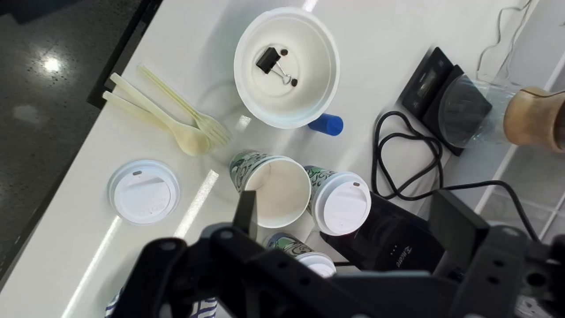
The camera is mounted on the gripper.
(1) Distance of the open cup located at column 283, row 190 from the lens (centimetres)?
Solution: The depth is 41.9 centimetres.
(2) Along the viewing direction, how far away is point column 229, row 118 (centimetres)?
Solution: Estimated at 47.0 centimetres.
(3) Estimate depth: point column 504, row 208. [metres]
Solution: It's about 0.576 metres away.
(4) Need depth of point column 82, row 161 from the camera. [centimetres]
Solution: 40.8 centimetres.
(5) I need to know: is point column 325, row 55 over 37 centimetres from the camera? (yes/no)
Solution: Yes.
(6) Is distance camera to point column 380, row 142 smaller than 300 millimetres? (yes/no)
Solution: No.
